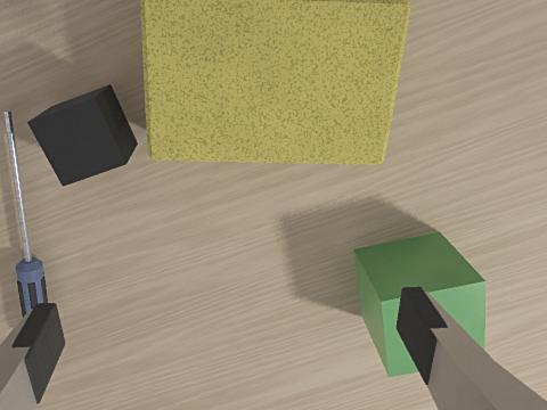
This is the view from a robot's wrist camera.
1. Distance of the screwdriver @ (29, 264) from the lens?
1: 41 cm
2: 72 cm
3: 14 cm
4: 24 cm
4
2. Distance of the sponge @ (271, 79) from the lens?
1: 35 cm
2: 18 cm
2
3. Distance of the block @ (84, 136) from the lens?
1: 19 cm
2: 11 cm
1
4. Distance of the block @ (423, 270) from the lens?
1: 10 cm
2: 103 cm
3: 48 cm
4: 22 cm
4
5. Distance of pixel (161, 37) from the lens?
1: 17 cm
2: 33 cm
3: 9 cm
1
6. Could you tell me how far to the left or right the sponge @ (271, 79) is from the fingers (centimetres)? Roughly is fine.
2 cm to the right
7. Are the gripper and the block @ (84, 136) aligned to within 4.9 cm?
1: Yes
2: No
2
